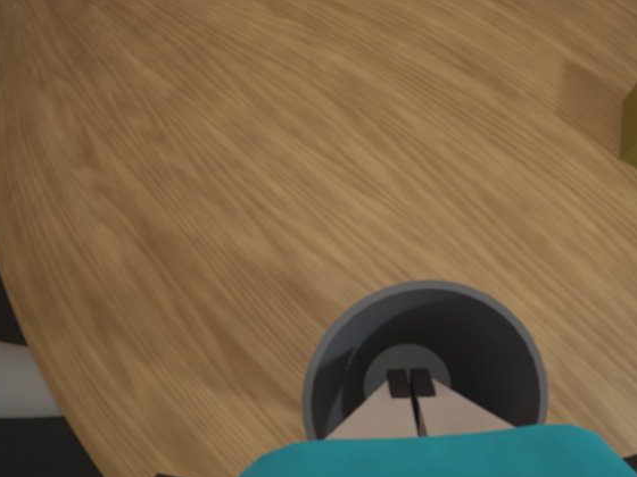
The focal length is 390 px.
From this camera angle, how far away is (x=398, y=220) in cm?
24.8

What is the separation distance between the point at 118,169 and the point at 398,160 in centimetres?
23.2

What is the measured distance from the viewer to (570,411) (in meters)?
0.189

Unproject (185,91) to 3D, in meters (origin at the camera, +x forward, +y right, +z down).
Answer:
(0.318, -0.121, -0.131)

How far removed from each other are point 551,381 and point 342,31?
324mm

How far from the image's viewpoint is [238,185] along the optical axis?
0.905 ft

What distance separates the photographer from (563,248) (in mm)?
224

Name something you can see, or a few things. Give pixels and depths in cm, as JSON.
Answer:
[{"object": "cup", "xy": [432, 339], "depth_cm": 19.0}]

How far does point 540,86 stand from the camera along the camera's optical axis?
0.267 meters

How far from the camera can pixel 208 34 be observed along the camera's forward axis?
0.342 m

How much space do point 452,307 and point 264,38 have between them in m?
0.302

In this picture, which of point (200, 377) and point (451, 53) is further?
point (451, 53)

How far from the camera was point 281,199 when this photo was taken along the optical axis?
0.875ft

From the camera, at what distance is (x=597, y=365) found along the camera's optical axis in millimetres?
195

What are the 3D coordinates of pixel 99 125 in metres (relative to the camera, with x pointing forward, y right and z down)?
(0.326, -0.214, -0.108)

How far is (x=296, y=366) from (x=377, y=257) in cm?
8.5
